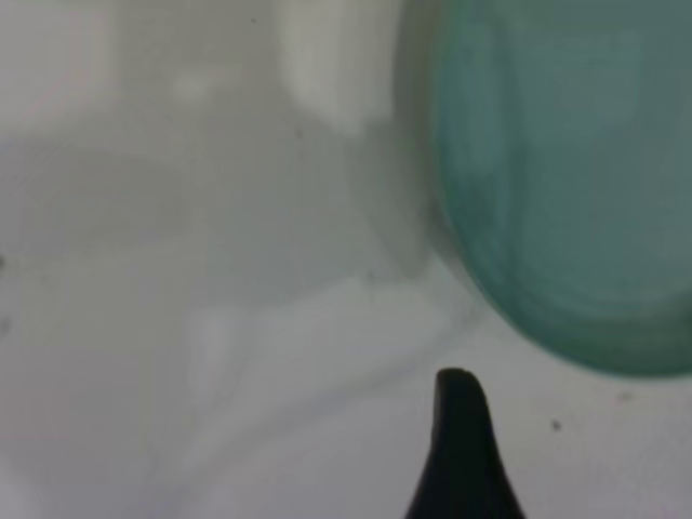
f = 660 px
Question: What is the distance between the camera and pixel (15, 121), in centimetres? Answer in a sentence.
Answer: In camera coordinates, pixel (15, 121) has a depth of 19.7 centimetres.

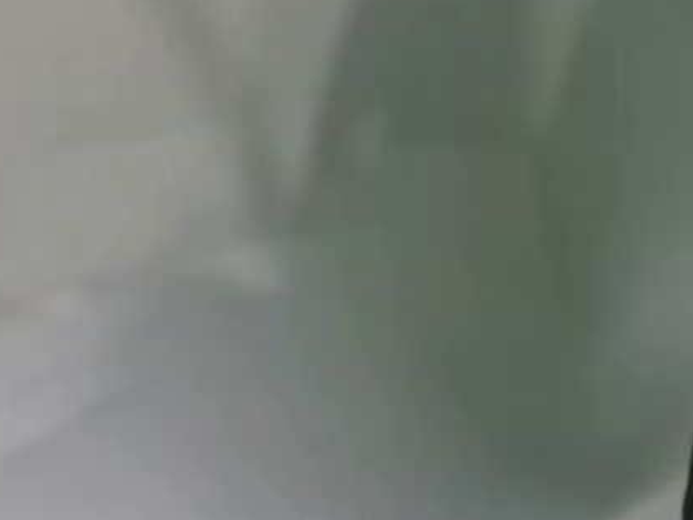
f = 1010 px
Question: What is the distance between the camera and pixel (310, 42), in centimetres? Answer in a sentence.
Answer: In camera coordinates, pixel (310, 42) has a depth of 15.0 centimetres.

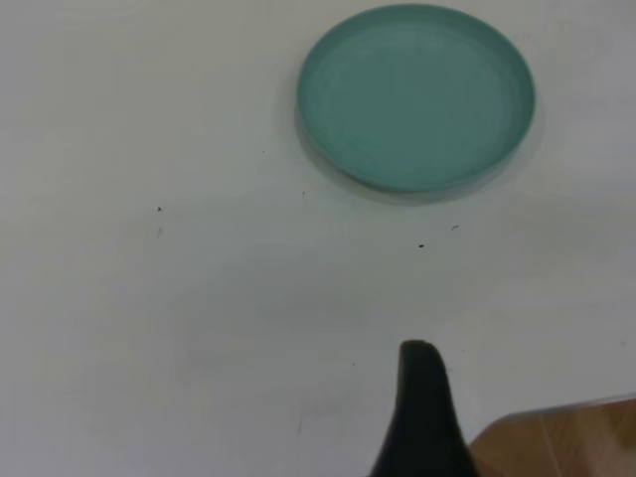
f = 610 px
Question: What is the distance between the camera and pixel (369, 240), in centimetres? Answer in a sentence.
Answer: In camera coordinates, pixel (369, 240) has a depth of 47.4 centimetres.

